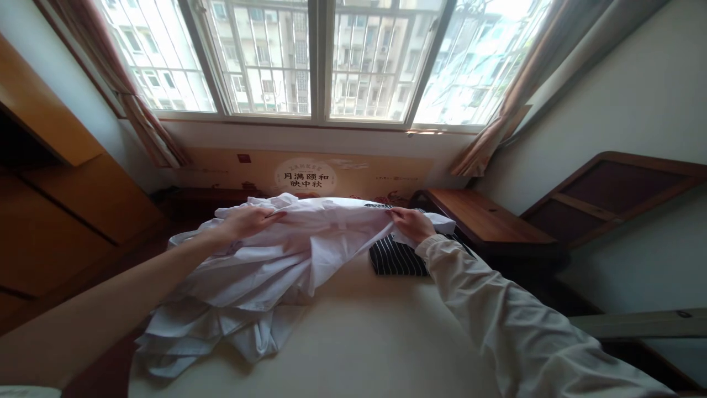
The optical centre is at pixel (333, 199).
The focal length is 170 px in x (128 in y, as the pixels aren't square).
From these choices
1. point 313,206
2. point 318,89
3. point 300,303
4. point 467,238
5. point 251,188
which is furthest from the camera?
point 251,188

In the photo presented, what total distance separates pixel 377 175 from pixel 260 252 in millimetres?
1361

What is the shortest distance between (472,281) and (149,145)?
1.931 m

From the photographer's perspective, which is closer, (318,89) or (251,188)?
(318,89)

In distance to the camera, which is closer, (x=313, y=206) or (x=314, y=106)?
(x=313, y=206)

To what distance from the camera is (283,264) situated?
0.379m

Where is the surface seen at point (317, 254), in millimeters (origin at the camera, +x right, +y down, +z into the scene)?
(-34, 158, 380)

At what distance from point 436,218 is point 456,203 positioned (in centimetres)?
91.0

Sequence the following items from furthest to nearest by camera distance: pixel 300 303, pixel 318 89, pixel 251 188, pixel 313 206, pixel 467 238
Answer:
pixel 251 188 → pixel 318 89 → pixel 467 238 → pixel 313 206 → pixel 300 303

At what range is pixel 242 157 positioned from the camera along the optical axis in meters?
1.414

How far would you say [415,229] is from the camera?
40.3 centimetres

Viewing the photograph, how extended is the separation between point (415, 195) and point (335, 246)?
133.6cm

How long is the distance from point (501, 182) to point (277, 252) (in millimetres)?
1694

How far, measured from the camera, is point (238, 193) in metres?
1.667

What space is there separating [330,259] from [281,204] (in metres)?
0.297

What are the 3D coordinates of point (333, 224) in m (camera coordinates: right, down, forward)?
(0.003, 0.095, 0.488)

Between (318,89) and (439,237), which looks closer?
(439,237)

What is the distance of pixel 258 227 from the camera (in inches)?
15.15

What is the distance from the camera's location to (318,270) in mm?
355

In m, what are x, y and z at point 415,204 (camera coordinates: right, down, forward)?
(0.767, 0.061, 1.632)

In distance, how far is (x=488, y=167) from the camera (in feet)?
4.526

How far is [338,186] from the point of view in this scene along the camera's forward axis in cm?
162.6

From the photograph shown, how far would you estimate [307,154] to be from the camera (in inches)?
55.92
